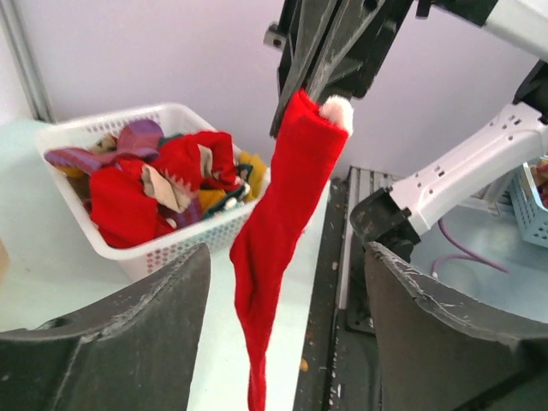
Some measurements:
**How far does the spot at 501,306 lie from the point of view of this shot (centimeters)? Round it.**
55 centimeters or so.

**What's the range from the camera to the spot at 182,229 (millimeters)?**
It's roughly 465 millimeters from the lens.

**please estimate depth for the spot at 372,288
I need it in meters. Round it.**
Roughly 0.13 meters.

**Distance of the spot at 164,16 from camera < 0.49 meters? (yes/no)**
no

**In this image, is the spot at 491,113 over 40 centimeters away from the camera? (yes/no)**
yes

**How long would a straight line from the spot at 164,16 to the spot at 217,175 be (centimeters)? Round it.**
~36 centimeters

